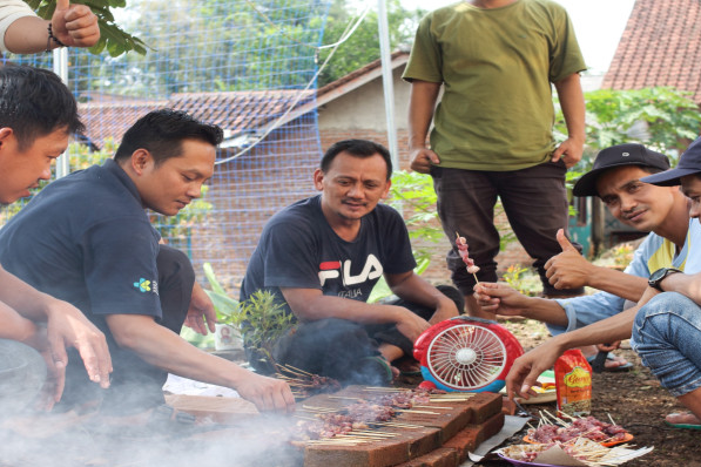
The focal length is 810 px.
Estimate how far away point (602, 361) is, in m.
5.590
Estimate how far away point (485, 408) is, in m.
3.920
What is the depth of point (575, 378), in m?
4.164
